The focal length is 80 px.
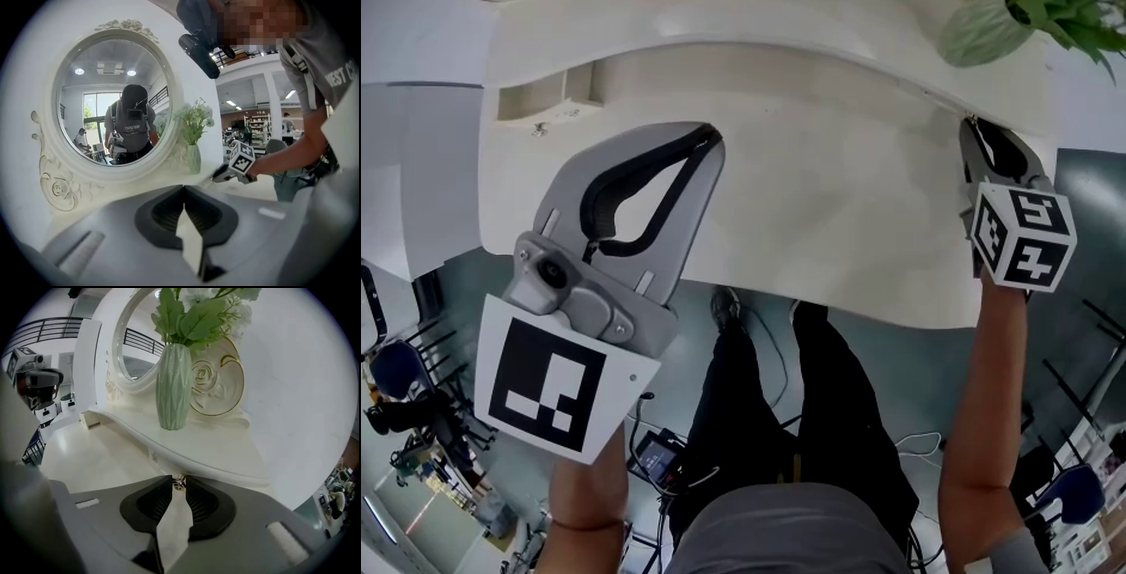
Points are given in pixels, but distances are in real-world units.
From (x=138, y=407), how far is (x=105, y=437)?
164mm

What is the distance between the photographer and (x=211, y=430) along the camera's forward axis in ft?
0.487

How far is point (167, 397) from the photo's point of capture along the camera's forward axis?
0.108m

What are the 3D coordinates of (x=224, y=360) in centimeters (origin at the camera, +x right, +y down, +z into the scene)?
(8.4, -13.4, 11.8)

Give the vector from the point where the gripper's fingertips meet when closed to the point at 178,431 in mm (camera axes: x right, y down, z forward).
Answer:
(7, -55, 25)

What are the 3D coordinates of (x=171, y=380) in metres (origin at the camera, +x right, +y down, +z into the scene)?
(-0.010, -0.066, 0.098)

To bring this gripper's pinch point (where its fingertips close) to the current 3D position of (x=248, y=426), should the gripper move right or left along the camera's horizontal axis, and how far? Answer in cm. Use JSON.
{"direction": "right", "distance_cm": 15.0}

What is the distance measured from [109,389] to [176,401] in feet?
1.618

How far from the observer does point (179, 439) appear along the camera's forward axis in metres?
0.109

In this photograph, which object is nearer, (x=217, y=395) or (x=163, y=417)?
(x=163, y=417)

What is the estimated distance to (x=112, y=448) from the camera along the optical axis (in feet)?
0.664

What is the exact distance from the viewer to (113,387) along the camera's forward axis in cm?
34.4

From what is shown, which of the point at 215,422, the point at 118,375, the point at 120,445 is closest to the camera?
the point at 215,422

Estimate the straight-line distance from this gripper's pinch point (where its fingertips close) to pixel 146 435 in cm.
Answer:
6.1

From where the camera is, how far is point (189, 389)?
11.0 cm

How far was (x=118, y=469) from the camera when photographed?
0.492 feet

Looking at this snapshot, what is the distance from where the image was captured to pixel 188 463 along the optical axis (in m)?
0.078

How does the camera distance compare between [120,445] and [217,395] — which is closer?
[217,395]

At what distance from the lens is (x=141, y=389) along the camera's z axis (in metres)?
0.242

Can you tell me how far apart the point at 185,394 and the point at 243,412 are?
0.127 metres

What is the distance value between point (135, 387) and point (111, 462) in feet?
0.802

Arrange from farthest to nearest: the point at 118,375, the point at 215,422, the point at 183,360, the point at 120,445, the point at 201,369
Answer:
1. the point at 118,375
2. the point at 120,445
3. the point at 215,422
4. the point at 201,369
5. the point at 183,360

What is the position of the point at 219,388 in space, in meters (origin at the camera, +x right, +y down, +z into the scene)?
(0.078, -0.084, 0.143)

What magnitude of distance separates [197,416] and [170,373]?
0.371 feet

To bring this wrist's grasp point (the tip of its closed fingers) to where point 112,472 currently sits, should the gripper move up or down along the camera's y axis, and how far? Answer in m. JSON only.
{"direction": "down", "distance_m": 0.031}

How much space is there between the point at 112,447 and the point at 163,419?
7.71 inches

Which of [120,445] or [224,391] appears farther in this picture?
[120,445]
